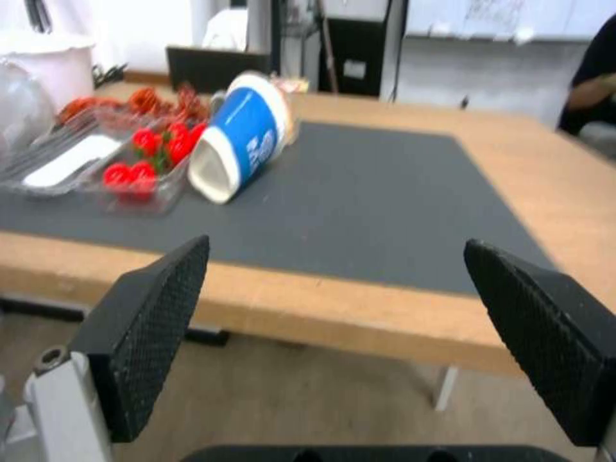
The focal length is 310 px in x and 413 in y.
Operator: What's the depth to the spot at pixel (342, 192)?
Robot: 13.4 in
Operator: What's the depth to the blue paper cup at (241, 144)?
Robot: 12.3 in
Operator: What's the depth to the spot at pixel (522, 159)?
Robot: 17.2 in
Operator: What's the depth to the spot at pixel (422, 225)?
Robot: 11.5 in
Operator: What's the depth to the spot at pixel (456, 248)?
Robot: 10.4 in
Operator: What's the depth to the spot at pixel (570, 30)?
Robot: 84.2 in
